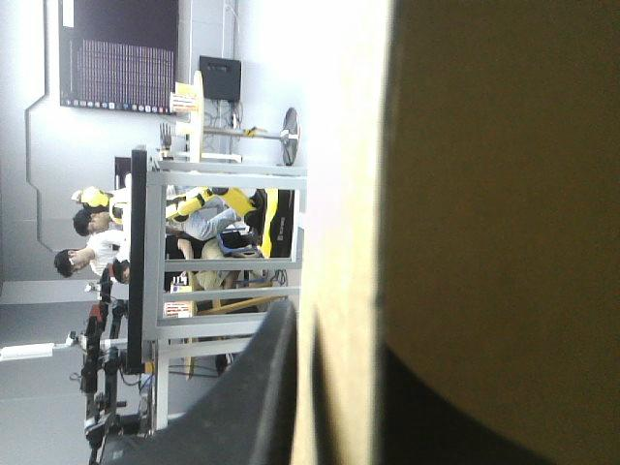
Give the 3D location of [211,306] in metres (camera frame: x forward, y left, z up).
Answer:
(3.387, 0.667, -0.693)

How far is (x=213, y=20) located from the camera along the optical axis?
546.9 centimetres

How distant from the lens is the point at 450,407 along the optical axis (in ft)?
0.23

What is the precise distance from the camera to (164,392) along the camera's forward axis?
194.0 centimetres

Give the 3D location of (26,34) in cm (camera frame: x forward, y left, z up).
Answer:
(510.8, 294.8, 184.2)

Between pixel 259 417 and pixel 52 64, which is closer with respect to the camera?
pixel 259 417

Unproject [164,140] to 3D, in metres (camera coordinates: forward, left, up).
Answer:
(4.283, 1.265, 0.605)

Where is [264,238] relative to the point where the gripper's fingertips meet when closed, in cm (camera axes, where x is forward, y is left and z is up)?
(339.3, 30.4, -19.1)

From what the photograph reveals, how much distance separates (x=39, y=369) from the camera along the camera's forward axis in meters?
4.31

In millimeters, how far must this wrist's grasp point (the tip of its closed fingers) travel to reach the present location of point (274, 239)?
3410

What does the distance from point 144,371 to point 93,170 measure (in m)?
4.12

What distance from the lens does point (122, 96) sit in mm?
5430

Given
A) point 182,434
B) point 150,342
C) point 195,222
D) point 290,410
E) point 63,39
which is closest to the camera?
point 182,434

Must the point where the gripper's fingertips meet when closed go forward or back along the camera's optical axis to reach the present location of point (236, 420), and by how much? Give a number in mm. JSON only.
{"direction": "back", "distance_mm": 51}

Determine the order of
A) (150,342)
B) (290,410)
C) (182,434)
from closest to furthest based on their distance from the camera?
(182,434) < (290,410) < (150,342)

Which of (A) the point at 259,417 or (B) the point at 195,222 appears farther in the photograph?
(B) the point at 195,222

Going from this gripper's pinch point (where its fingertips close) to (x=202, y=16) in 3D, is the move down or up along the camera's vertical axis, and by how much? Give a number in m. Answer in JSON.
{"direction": "up", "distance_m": 2.197}

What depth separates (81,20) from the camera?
17.027ft

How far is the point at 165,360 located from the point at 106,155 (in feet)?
13.74

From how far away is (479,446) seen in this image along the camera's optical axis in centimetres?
6.1

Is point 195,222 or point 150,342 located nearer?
point 150,342

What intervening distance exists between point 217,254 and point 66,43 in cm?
308.3

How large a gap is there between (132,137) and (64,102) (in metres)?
0.77

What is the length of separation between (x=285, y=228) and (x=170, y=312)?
0.98 m

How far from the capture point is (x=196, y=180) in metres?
1.69

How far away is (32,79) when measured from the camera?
520.2cm

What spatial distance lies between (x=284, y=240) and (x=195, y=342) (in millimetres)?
1546
